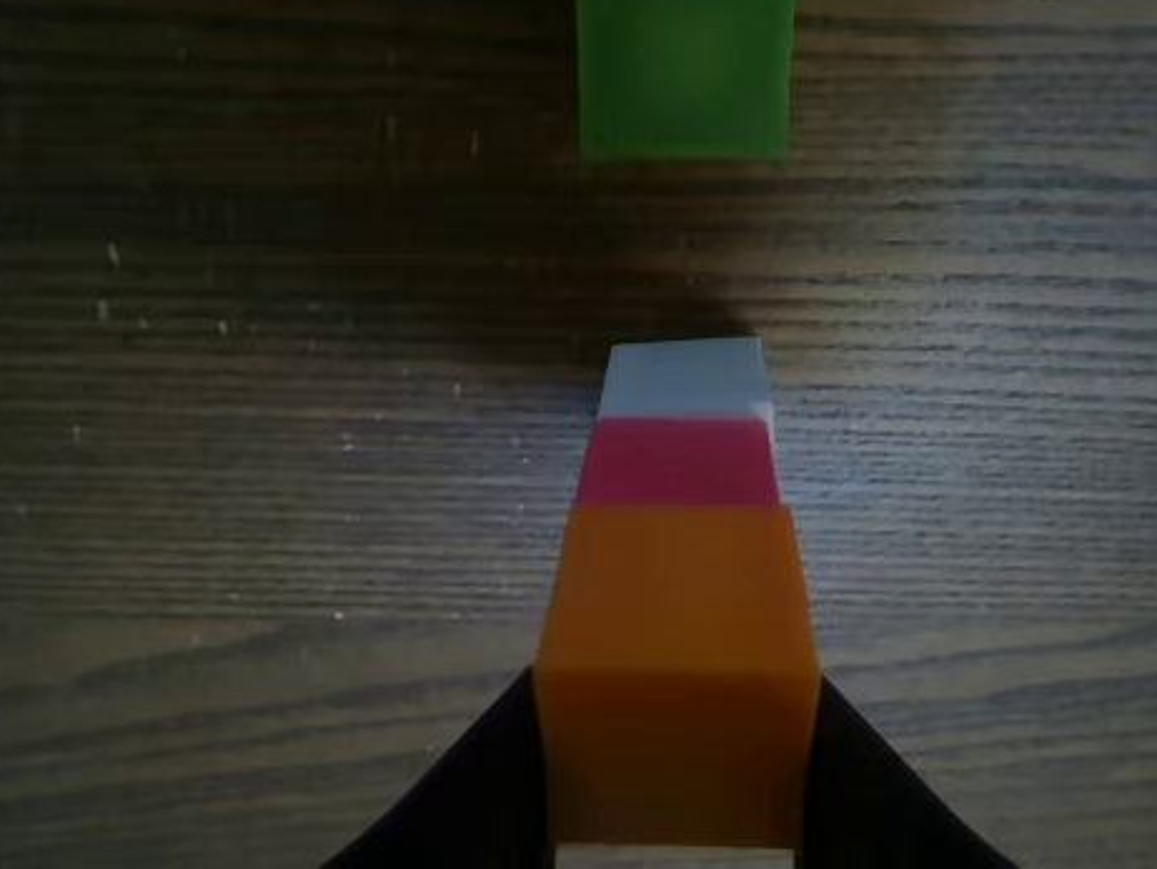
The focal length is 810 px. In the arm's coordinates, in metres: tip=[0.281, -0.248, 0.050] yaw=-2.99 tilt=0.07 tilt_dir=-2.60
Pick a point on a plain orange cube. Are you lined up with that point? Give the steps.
Plain orange cube: at (682, 604)
Going straight down, the gripper lands at: (667, 720)
Offset right in the picture ≈ 0.002 m
Offset up in the picture ≈ 0.021 m
Picture right, in the arm's axes = (cos(yaw), sin(yaw)) = (cos(-2.99), sin(-2.99)) = (-0.989, -0.151)
Picture up, in the arm's axes = (-sin(yaw), cos(yaw)) = (0.151, -0.989)
Move = offset right * picture right + offset up * picture up = 0.002 * (-0.989, -0.151) + 0.021 * (0.151, -0.989) = (0.001, -0.021) m
New position = tip + move = (0.281, -0.248) + (0.001, -0.021) = (0.282, -0.269) m
Distance to move = sqrt(0.001^2 + (-0.021)^2) = 0.021 m
Lined up (within 0.02 m)? 0.021 >= 0.02, so no
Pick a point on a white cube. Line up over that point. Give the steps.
White cube: at (684, 376)
Going straight down, the gripper lands at: (667, 720)
Offset right in the picture ≈ 0.003 m
Offset up in the picture ≈ 0.025 m
Picture right, in the arm's axes = (cos(yaw), sin(yaw)) = (cos(-2.99), sin(-2.99)) = (-0.989, -0.151)
Picture up, in the arm's axes = (-sin(yaw), cos(yaw)) = (0.151, -0.989)
Move = offset right * picture right + offset up * picture up = 0.003 * (-0.989, -0.151) + 0.025 * (0.151, -0.989) = (0.001, -0.025) m
New position = tip + move = (0.281, -0.248) + (0.001, -0.025) = (0.282, -0.273) m
Distance to move = sqrt(0.001^2 + (-0.025)^2) = 0.025 m
Already lined up (within 0.02 m)? 0.025 >= 0.02, so no
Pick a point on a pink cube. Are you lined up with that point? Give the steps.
Pink cube: at (682, 459)
Going straight down, the gripper lands at: (667, 720)
Offset right in the picture ≈ 0.003 m
Offset up in the picture ≈ 0.024 m
Picture right, in the arm's axes = (cos(yaw), sin(yaw)) = (cos(-2.99), sin(-2.99)) = (-0.989, -0.151)
Picture up, in the arm's axes = (-sin(yaw), cos(yaw)) = (0.151, -0.989)
Move = offset right * picture right + offset up * picture up = 0.003 * (-0.989, -0.151) + 0.024 * (0.151, -0.989) = (0.001, -0.024) m
New position = tip + move = (0.281, -0.248) + (0.001, -0.024) = (0.282, -0.272) m
Distance to move = sqrt(0.001^2 + (-0.024)^2) = 0.024 m
Lined up (within 0.02 m)? 0.024 >= 0.02, so no
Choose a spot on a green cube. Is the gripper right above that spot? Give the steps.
Green cube: at (684, 61)
Going straight down, the gripper lands at: (667, 720)
Offset right in the picture ≈ 0.004 m
Offset up in the picture ≈ 0.070 m
Picture right, in the arm's axes = (cos(yaw), sin(yaw)) = (cos(-2.99), sin(-2.99)) = (-0.989, -0.151)
Picture up, in the arm's axes = (-sin(yaw), cos(yaw)) = (0.151, -0.989)
Move = offset right * picture right + offset up * picture up = 0.004 * (-0.989, -0.151) + 0.070 * (0.151, -0.989) = (0.007, -0.070) m
New position = tip + move = (0.281, -0.248) + (0.007, -0.070) = (0.288, -0.318) m
Distance to move = sqrt(0.007^2 + (-0.070)^2) = 0.070 m
Lined up (within 0.02 m)? 0.070 >= 0.02, so no
